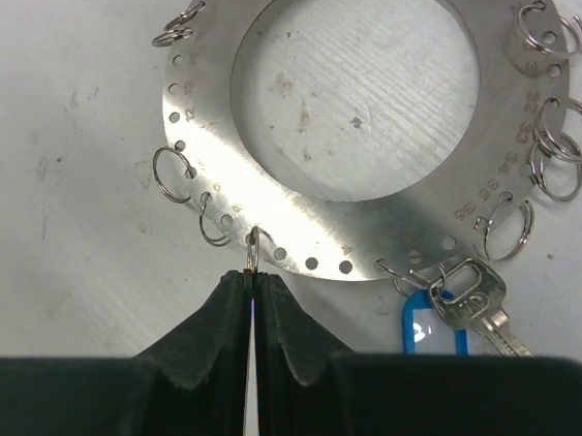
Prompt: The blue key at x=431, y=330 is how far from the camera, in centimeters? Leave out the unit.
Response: 16.6

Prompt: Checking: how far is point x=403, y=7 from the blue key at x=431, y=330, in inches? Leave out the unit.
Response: 4.7

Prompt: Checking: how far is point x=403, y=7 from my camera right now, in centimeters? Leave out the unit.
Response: 16.9

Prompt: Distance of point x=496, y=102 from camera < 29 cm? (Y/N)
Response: Y

